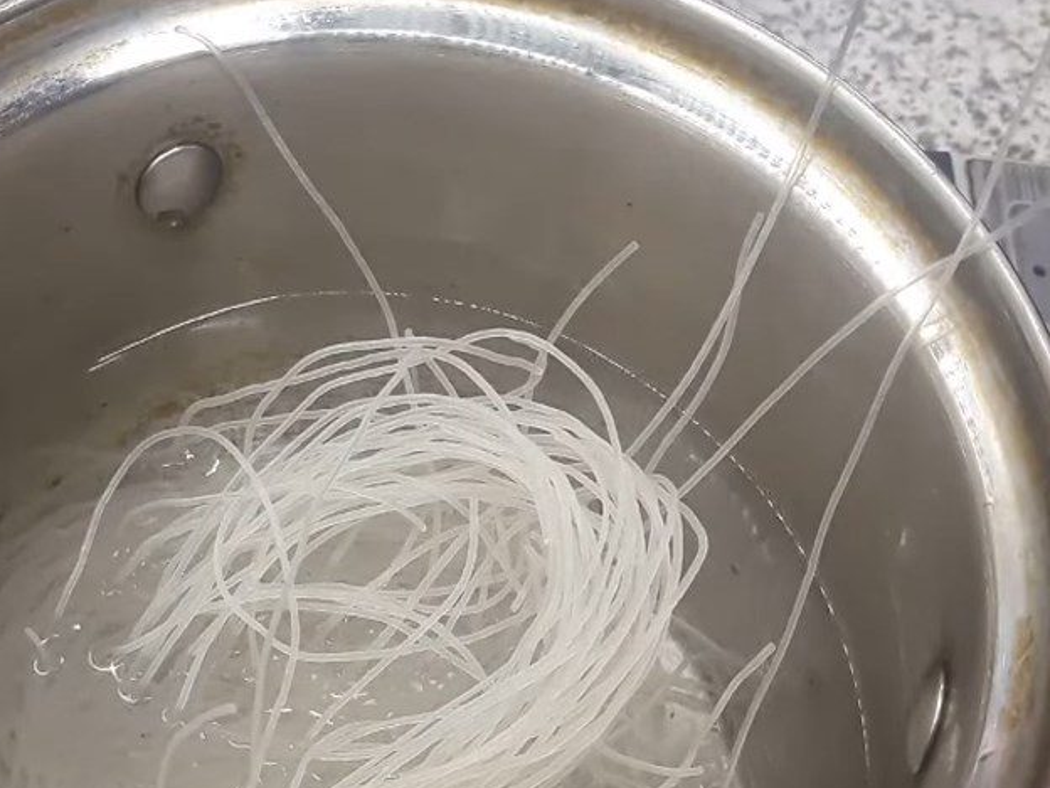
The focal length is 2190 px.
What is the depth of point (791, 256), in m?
0.31
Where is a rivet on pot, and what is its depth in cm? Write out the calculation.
Pixel: (926, 718)
Endpoints: (912, 772), (939, 662)
Size in the image = √((939 − 912)² + (772 − 662)²) = 113 px
Actual size ≈ 1.5 cm
Distance = focal length × actual size ÷ size in the image = 2190 × 1.5 ÷ 113 = 29.1 cm
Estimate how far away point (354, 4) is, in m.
0.31
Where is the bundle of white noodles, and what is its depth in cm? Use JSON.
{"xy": [345, 768], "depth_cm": 33.4}
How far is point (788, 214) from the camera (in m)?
0.30
